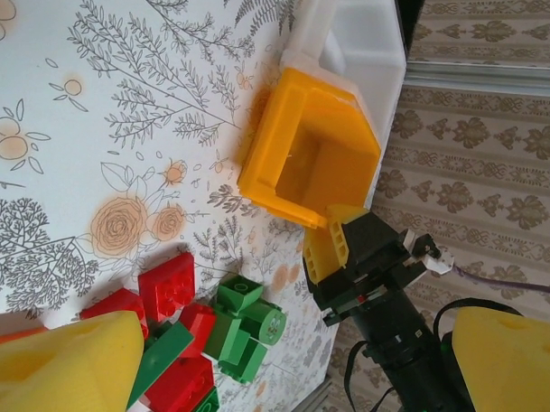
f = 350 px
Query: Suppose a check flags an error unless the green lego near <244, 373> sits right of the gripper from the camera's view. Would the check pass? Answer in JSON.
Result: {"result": "no"}
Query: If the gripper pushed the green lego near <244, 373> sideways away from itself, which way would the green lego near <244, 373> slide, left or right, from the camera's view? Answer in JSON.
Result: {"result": "left"}
